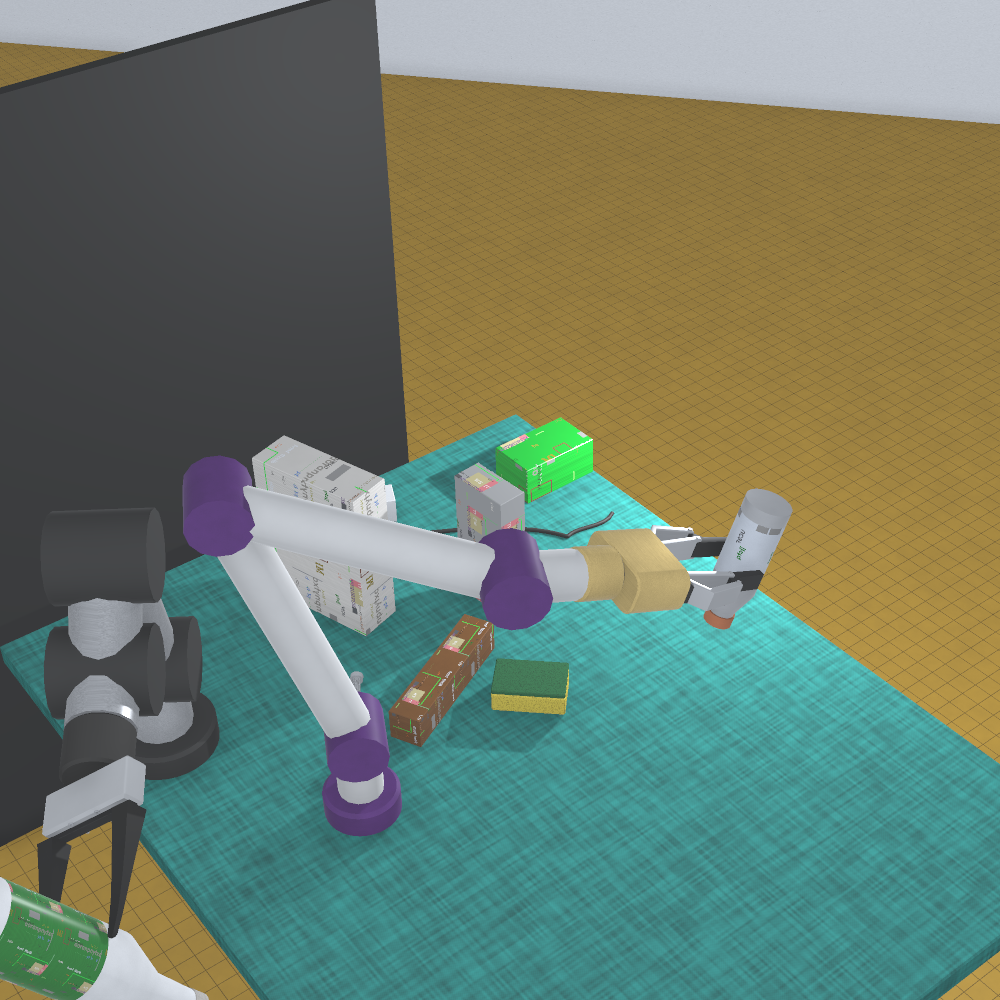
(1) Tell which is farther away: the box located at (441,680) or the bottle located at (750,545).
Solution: the box
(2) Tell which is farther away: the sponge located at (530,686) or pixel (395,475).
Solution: pixel (395,475)
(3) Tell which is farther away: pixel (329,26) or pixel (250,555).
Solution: pixel (329,26)
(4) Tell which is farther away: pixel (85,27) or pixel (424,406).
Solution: pixel (85,27)
